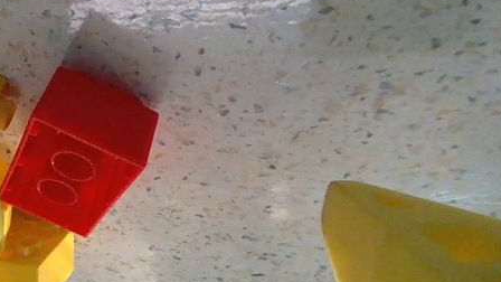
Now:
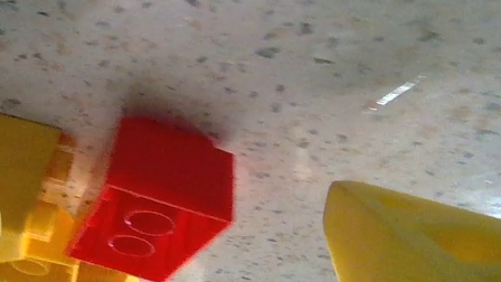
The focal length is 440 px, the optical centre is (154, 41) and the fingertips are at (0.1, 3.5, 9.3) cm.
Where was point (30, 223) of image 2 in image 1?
out of view
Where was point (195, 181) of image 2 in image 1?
[116, 128]
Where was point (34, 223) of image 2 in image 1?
out of view
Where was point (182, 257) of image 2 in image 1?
[103, 207]
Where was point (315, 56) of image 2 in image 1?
[231, 21]
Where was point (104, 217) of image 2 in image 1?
[32, 156]
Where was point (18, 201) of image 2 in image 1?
out of view
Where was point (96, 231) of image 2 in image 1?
[25, 171]
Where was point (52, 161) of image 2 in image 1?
out of view
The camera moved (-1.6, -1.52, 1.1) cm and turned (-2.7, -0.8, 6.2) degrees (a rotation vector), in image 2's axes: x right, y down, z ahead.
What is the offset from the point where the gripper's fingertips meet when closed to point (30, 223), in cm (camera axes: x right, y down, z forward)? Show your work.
Same point in image 1: out of view, so can't triangulate
Estimated depth ≈ 10.7 cm
Right of the camera = (x - centre x) · depth / focal length = (30 - 154) · 10.7 / 440 = -3.0 cm
Down from the camera = (y - centre y) · depth / focal length = (223 - 41) · 10.7 / 440 = 4.4 cm
From the fingertips = (right, down, depth) - fingertips = (-3.0, 4.4, 10.7) - (0.1, 3.5, 9.3) = (-3.1, 0.9, 1.4) cm
Is that point where the fingertips would close? maybe
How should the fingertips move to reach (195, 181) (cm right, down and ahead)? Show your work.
Same point in image 1: (116, 128)
Lens distortion: small
With the camera's turn undone = (116, 128) rotated by (2.7, 0.8, -6.2) degrees = (131, 110)
Shift in y = 110 - 181 = -71 px
Pixels from centre = 110 - 41 = 69 px
Depth = (focal length · move down - pixels from centre · move ahead) / shift = (440 · (-1.52) - 69 · 1.1) / (-71) = (-668.8 - 75.9) / (-71) = -744.7 / (-71) = 10.5 cm
Right of the camera = (x - centre x) · depth / focal length = (195 - 154) · 10.5 / 440 = 1.0 cm
Down from the camera = (y - centre y) · depth / focal length = (181 - 41) · 10.5 / 440 = 3.3 cm
From the fingertips = (right, down, depth) - fingertips = (1.0, 3.3, 10.5) - (0.1, 3.5, 9.3) = (0.9, -0.2, 1.2) cm
Is that point where the fingertips would close? maybe
